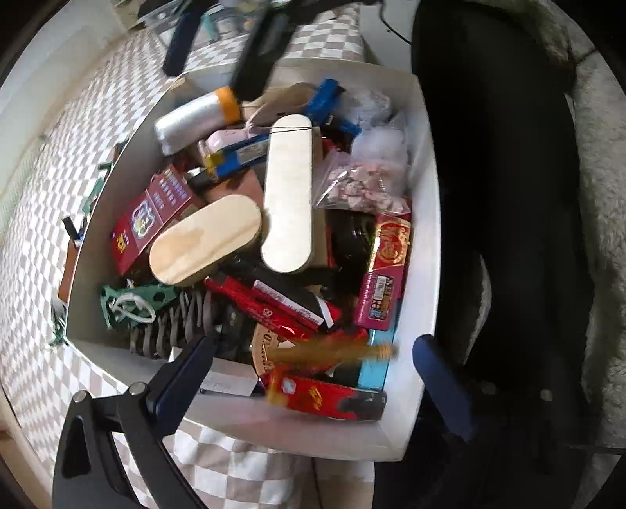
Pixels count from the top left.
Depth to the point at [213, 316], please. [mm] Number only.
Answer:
147
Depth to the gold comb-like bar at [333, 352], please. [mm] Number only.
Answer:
151
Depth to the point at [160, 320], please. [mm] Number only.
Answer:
149
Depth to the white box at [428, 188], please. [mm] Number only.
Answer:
138
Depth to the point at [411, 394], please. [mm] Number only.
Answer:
110
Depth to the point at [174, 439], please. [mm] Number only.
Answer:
183
